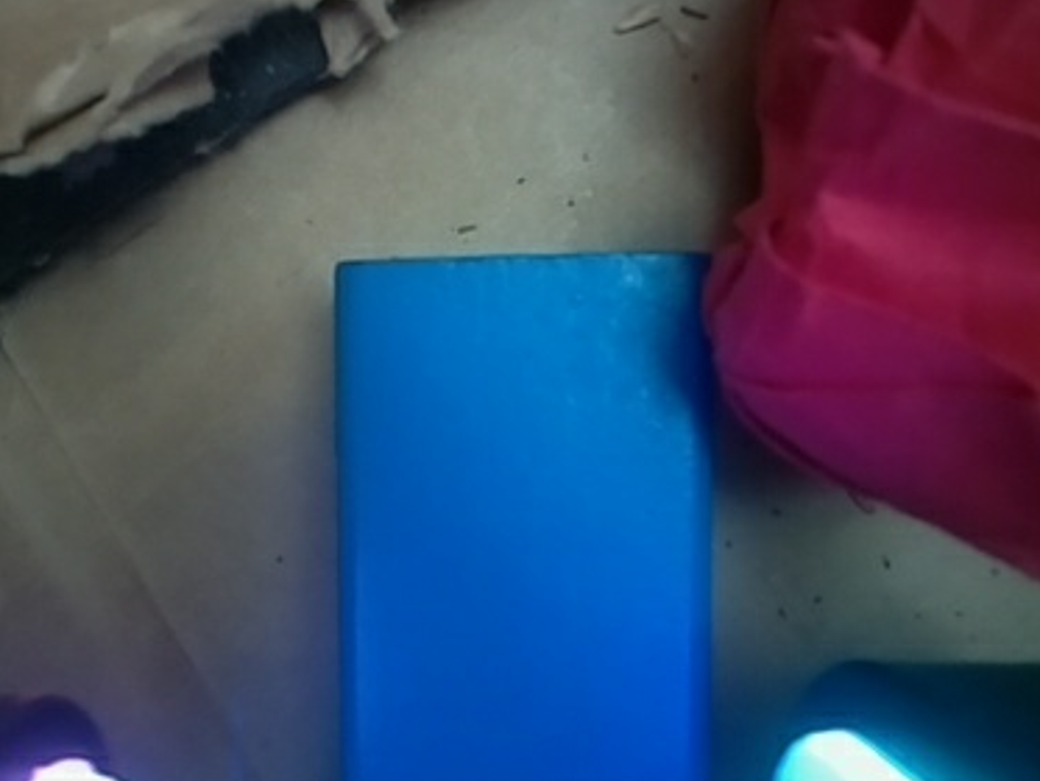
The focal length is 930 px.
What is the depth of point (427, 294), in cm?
7.5
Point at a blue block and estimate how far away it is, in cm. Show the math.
Pixel: (520, 394)
Opposite edges: (344, 631), (706, 631)
Apparent size = 706 - 344 = 362 px
Actual size ≈ 2.9 cm
Distance from the camera = focal length × actual size / apparent size = 930 × 2.9 / 362 = 7.5 cm
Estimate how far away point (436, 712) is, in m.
0.076
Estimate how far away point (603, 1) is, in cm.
8.7
